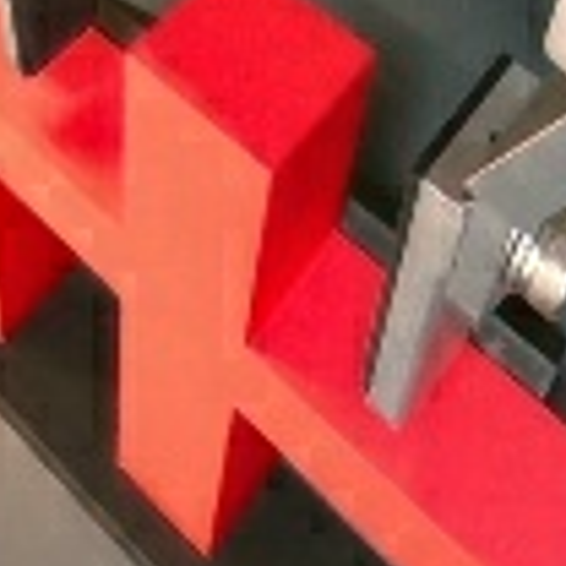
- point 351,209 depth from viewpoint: 17 cm.
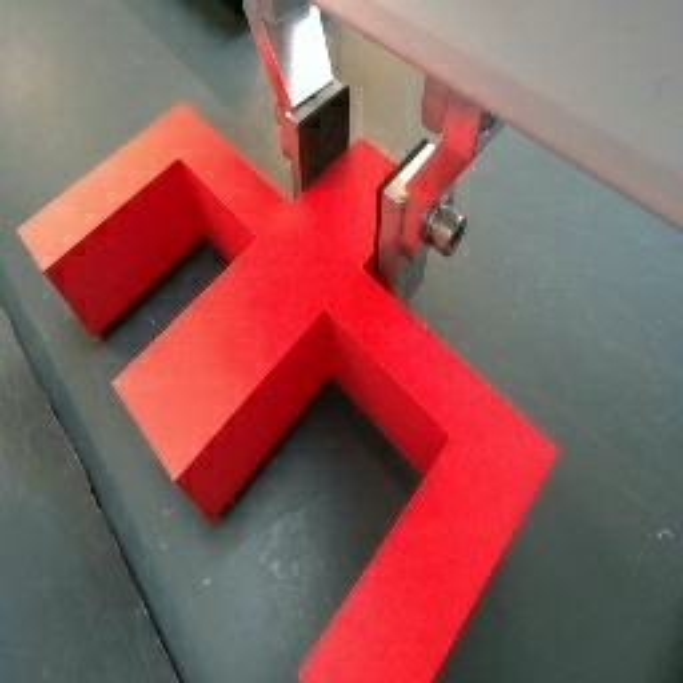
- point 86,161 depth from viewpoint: 20 cm.
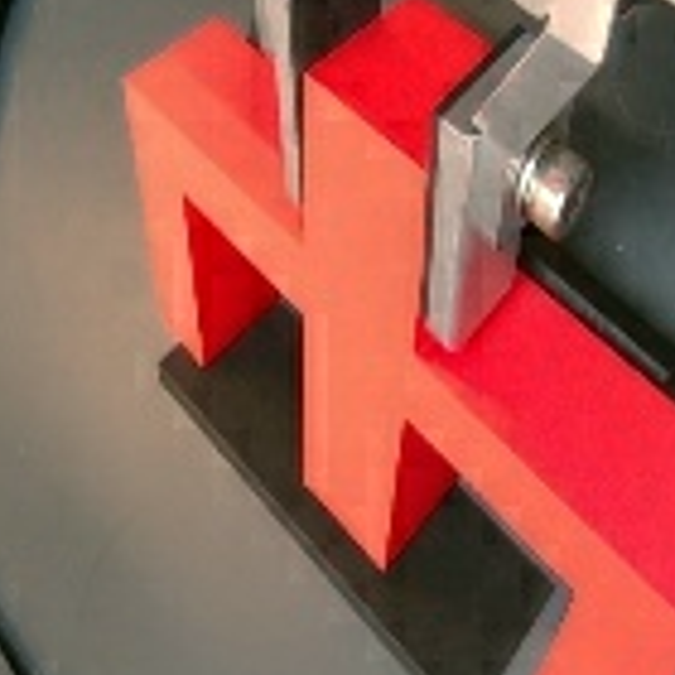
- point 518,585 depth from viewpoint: 20 cm.
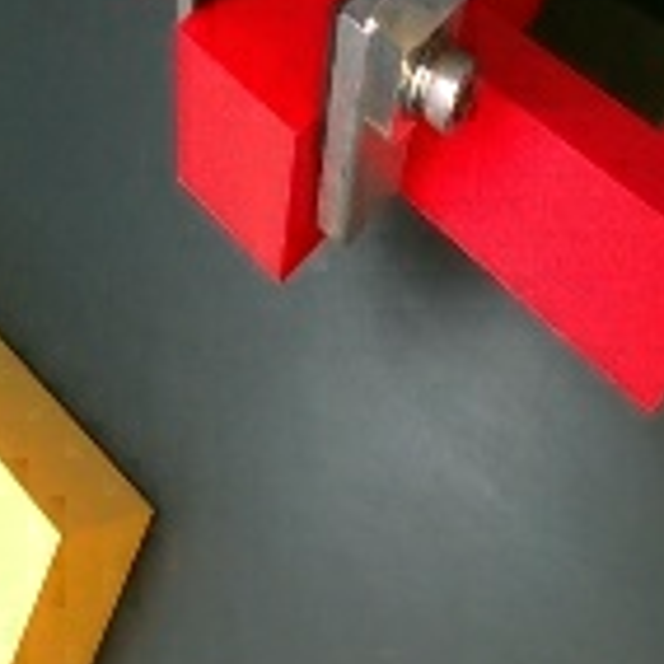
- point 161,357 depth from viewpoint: 26 cm.
